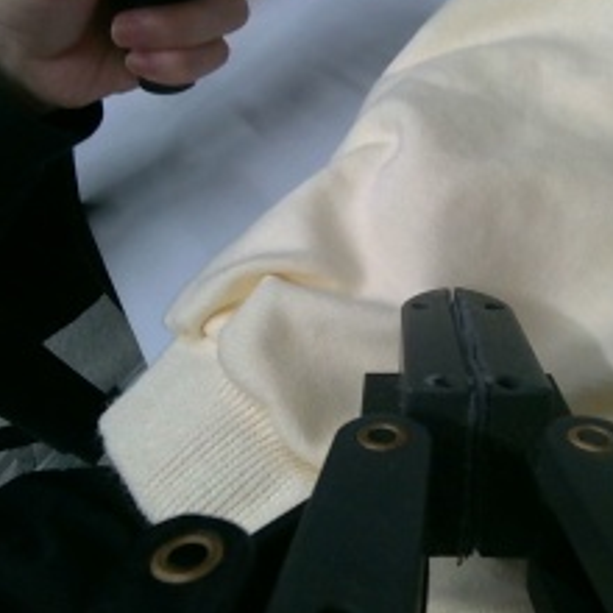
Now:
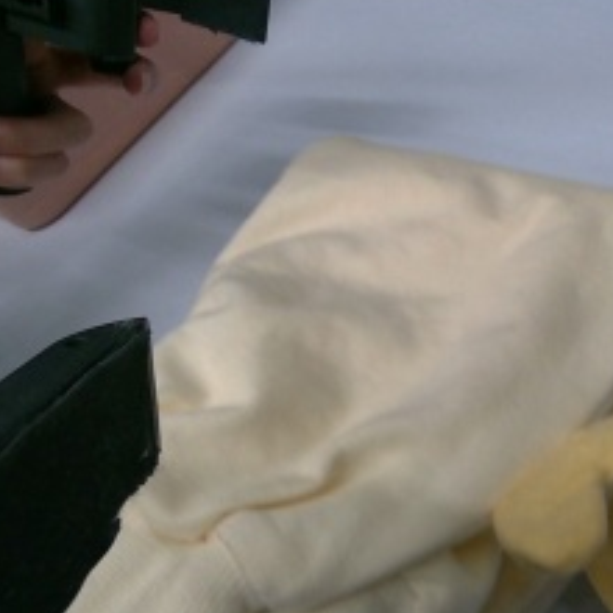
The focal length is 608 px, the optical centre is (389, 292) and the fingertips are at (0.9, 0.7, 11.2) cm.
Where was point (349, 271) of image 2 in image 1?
[571, 101]
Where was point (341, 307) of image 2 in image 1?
[556, 160]
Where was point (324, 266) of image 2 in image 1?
[534, 88]
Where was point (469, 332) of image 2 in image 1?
out of view
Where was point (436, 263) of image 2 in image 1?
out of view
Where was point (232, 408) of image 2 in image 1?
[395, 306]
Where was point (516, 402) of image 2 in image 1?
out of view
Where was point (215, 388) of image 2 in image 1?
[375, 270]
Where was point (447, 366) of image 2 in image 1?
out of view
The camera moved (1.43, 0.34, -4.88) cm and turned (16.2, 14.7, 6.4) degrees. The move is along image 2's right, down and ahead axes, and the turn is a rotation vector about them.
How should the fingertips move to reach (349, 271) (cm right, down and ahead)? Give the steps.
Match in image 1: (571, 101)
Lens distortion: small
With the camera's turn undone = (571, 101) rotated by (-16.2, -14.7, -6.4) degrees = (394, 274)
Disparity in x = 394 - 349 = 45 px
Pixels from centre = 394 - 389 = 5 px
Depth = (focal length * move right - pixels from centre * move ahead) / disparity = (608 * 1.43 - 5 * (-4.88)) / 45 = (869.44 - (-24.4)) / 45 = 893.84 / 45 = 19.9 cm
Right of the camera = (x - centre x) * depth / focal length = (349 - 389) * 19.9 / 608 = -1.3 cm
Down from the camera = (y - centre y) * depth / focal length = (271 - 292) * 19.9 / 608 = -0.7 cm
From the fingertips = (right, down, depth) - fingertips = (-1.3, -0.7, 19.9) - (0.9, 0.7, 11.2) = (-2.2, -1.4, 8.7) cm
Would the fingertips close on that exact spot? no
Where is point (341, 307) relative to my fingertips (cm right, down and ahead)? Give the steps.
Match in image 1: (556, 160)
Lens distortion: small
With the camera's turn undone = (556, 160) rotated by (-16.2, -14.7, -6.4) degrees = (388, 328)
Disparity in x = 388 - 341 = 47 px
Pixels from centre = 388 - 389 = -1 px
Depth = (focal length * move right - pixels from centre * move ahead) / disparity = (608 * 1.43 - (-1) * (-4.88)) / 47 = (869.44 - 4.88) / 47 = 864.56 / 47 = 18.4 cm
Right of the camera = (x - centre x) * depth / focal length = (341 - 389) * 18.4 / 608 = -1.5 cm
Down from the camera = (y - centre y) * depth / focal length = (307 - 292) * 18.4 / 608 = 0.5 cm
From the fingertips = (right, down, depth) - fingertips = (-1.5, 0.5, 18.4) - (0.9, 0.7, 11.2) = (-2.4, -0.2, 7.2) cm
Would the fingertips close on that exact spot? no
